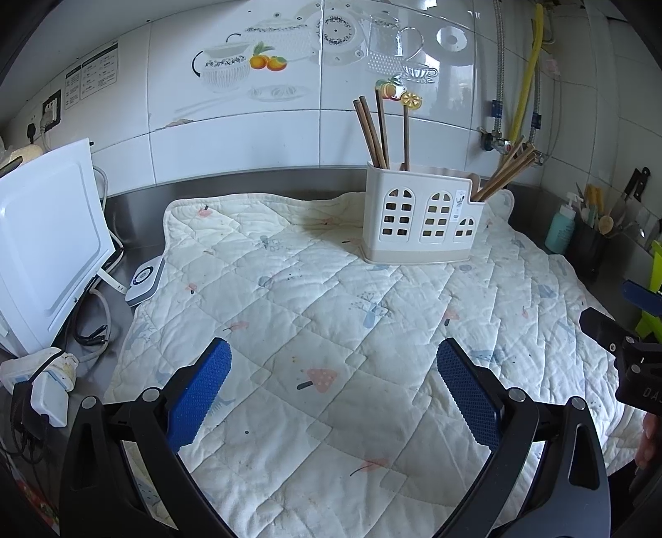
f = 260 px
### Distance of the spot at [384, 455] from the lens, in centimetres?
I'd estimate 15.5 centimetres.

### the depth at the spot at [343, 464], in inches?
Looks like 5.9 inches.

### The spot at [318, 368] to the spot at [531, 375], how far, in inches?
Somewhere around 9.2 inches.

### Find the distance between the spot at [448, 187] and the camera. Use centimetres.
Looks like 31.6 centimetres.

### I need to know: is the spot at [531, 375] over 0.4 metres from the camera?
No.

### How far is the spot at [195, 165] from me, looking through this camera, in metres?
That's 0.401 metres.

